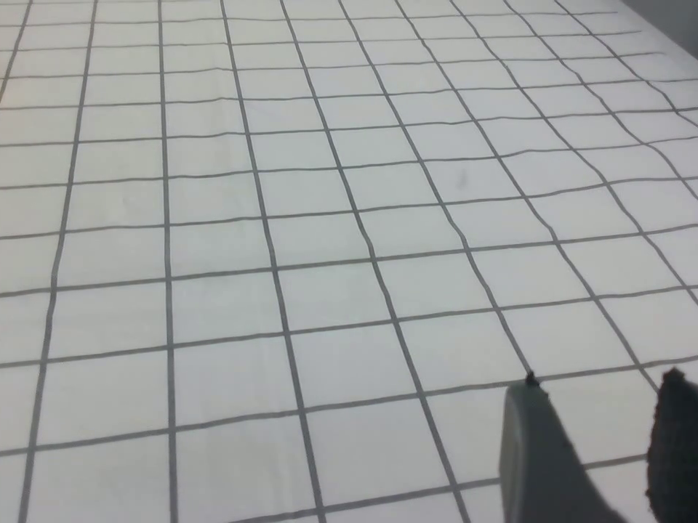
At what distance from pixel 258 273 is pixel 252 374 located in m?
0.059

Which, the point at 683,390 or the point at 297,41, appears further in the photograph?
the point at 297,41

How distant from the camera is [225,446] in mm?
242

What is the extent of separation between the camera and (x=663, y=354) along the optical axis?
0.289 metres

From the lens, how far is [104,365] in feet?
0.867

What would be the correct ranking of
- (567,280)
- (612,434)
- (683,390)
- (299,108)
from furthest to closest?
(299,108) > (567,280) > (612,434) > (683,390)

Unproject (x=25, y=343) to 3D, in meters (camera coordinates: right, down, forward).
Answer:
(-0.132, 0.034, 0.269)

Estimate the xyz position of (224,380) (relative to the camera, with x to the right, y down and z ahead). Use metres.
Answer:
(-0.050, 0.048, 0.263)

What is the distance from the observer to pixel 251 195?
13.89 inches

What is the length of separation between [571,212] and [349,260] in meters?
0.129

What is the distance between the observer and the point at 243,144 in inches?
15.30

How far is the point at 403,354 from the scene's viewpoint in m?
0.280

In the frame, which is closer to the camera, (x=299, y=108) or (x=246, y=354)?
(x=246, y=354)

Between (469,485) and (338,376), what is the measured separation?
6.6 centimetres

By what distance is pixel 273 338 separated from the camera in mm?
281

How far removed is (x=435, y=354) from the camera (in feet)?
0.921

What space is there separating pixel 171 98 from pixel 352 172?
13.5cm

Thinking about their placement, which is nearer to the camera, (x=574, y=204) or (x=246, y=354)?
(x=246, y=354)

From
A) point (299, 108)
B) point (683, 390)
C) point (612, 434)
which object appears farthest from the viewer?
point (299, 108)

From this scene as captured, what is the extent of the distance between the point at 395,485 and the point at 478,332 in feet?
0.278

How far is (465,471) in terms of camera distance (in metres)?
0.241

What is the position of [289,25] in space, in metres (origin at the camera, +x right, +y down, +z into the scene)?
(-0.046, -0.183, 0.514)
